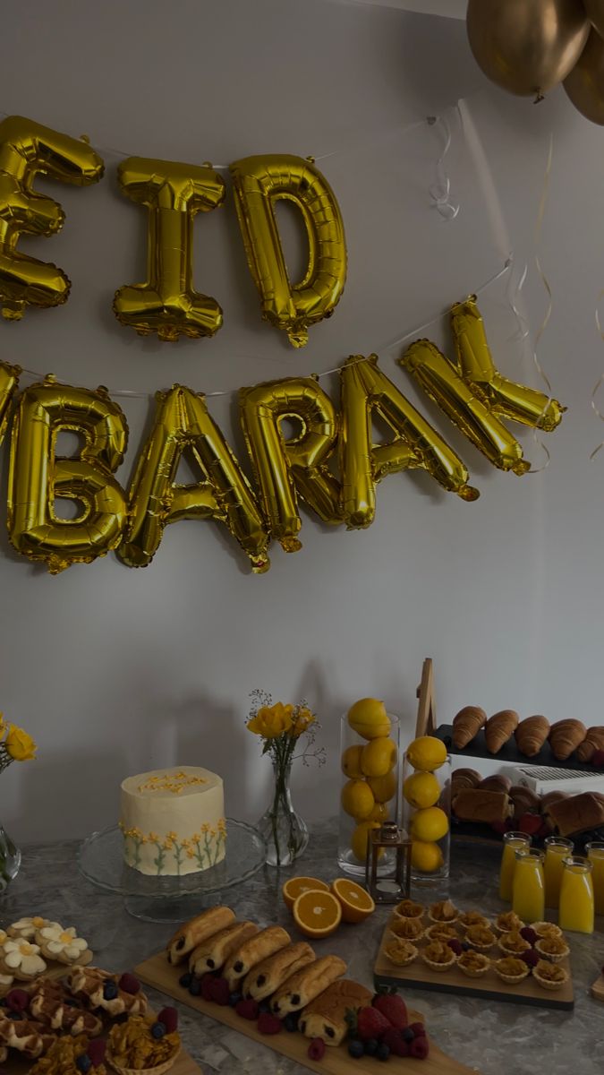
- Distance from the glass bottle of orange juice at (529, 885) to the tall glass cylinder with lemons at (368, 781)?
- 33 cm.
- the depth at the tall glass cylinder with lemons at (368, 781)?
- 237 cm.
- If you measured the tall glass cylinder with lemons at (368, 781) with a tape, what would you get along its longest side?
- 31 cm.
